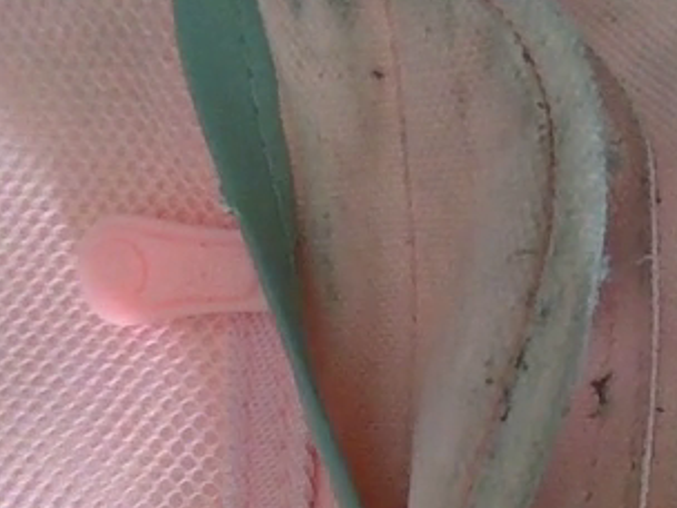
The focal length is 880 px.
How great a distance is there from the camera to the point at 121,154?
11.3cm

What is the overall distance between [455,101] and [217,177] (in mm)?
31

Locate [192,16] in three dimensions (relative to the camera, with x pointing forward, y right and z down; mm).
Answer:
(111, -17, -28)

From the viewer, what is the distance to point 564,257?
0.275 ft

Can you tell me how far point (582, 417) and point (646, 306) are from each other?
0.015m

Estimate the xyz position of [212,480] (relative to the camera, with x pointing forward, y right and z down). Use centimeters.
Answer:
(10.8, -1.5, 2.8)

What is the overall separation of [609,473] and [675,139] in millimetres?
40

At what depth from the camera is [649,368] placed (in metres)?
0.098

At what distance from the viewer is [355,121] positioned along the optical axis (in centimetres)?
10.4

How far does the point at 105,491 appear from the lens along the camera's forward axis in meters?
0.109

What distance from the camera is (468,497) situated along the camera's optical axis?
7.8cm

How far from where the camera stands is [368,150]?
10.3 centimetres

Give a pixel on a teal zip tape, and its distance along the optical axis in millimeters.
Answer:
(243, 108), 109 millimeters

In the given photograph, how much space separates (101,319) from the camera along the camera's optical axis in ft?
0.368

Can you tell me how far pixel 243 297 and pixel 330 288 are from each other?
11 mm
